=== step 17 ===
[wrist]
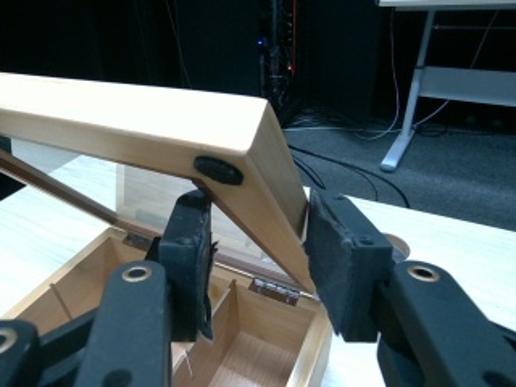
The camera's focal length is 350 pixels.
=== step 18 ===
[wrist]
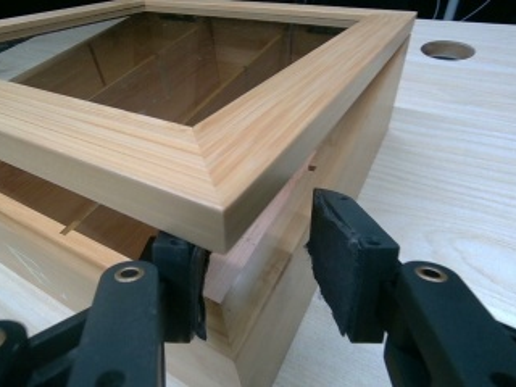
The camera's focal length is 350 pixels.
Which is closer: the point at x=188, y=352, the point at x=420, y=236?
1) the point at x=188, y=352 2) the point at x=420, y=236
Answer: 1
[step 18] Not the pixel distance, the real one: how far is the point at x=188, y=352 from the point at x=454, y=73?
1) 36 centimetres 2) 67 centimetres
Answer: 1
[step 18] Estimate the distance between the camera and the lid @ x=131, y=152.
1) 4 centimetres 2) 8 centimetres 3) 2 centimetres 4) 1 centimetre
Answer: 2
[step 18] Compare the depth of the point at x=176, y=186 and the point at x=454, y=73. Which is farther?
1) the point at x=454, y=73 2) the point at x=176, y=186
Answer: 1
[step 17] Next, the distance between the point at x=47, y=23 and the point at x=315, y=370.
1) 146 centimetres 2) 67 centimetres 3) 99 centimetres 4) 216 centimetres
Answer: 1
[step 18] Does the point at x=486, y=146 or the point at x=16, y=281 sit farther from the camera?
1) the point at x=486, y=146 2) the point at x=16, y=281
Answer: 1
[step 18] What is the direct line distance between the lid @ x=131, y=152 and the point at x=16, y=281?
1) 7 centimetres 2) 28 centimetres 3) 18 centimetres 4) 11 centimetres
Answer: 3
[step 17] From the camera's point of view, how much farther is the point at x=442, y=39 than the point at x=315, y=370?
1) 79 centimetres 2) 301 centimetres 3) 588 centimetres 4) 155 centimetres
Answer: 4
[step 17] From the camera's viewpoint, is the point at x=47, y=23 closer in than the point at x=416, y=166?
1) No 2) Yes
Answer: 2
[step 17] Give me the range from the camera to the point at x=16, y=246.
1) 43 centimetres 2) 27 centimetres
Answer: 1
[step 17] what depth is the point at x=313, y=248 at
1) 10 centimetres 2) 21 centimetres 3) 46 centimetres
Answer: 1
